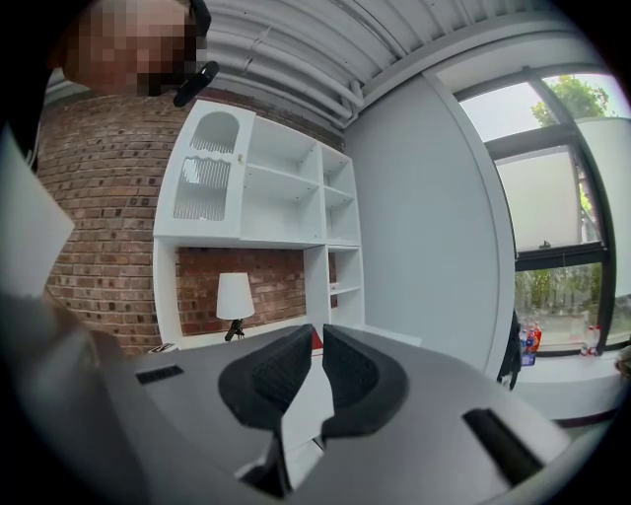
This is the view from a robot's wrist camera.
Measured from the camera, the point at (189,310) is 59.6 cm away.
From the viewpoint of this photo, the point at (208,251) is 68.6 cm away.
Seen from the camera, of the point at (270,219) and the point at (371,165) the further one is the point at (371,165).
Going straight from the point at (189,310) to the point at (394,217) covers 142.0 cm.
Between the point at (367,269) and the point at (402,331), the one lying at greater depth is the point at (367,269).
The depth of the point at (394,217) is 102.3 cm.
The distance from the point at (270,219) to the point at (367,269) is 85.3 cm.
